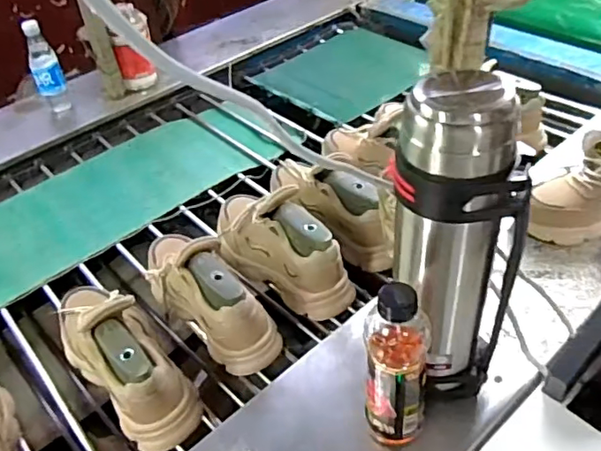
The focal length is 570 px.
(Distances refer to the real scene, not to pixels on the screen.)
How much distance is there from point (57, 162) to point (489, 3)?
1006 millimetres

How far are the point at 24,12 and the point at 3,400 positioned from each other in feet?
6.953

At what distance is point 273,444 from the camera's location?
27.15 inches

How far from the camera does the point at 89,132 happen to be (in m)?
1.292

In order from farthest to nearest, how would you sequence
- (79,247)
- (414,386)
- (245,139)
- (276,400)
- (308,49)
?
(308,49)
(245,139)
(79,247)
(276,400)
(414,386)

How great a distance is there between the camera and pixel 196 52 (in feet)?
4.751

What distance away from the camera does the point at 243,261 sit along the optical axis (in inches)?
36.58

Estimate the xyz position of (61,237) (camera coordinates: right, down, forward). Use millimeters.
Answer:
(-450, 22, 1064)

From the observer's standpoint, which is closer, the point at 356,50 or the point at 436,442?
the point at 436,442

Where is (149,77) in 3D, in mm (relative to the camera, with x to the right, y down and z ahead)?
(-364, -358, 1367)

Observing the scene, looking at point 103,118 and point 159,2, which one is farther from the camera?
point 159,2

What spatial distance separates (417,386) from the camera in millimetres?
629

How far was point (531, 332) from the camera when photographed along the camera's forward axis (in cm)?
77.1

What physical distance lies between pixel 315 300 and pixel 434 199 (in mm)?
359

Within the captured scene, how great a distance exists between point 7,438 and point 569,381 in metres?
0.663

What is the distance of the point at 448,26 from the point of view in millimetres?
563

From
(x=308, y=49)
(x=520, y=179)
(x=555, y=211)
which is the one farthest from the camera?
(x=308, y=49)

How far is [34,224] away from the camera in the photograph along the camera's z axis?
1.089 meters

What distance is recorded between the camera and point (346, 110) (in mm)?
1452

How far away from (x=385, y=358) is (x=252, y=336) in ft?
0.794

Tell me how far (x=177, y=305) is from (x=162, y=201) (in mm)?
361

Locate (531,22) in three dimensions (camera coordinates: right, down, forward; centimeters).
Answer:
(64.7, -56.8, 158.4)

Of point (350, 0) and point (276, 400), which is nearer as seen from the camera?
point (276, 400)
